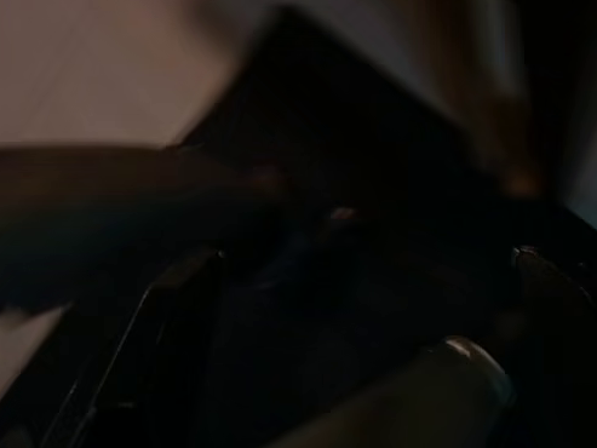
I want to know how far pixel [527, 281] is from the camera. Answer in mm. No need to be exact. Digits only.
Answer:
104
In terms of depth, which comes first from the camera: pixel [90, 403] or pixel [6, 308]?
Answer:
pixel [90, 403]
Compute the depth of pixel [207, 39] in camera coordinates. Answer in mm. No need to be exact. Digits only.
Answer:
913
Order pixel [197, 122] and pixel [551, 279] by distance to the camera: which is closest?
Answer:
pixel [551, 279]
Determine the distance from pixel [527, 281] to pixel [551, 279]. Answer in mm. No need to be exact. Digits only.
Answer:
12
